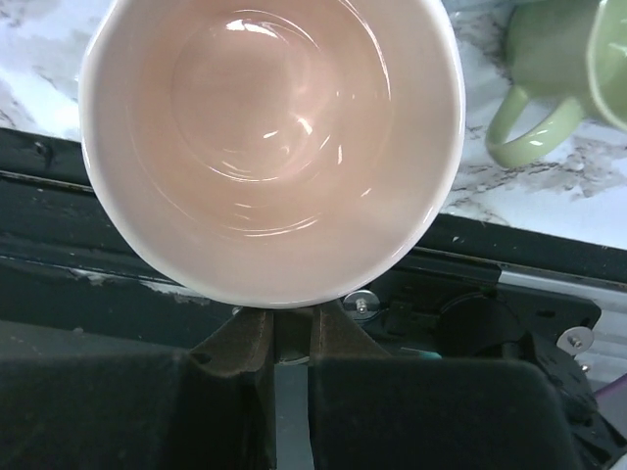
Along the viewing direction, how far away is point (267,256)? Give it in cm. 11.9 cm
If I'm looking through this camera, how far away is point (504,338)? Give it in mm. 243 mm
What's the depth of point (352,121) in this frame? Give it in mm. 134 mm
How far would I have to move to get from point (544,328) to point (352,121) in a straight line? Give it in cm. 27.1 cm
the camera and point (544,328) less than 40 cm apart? yes
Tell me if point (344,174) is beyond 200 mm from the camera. no
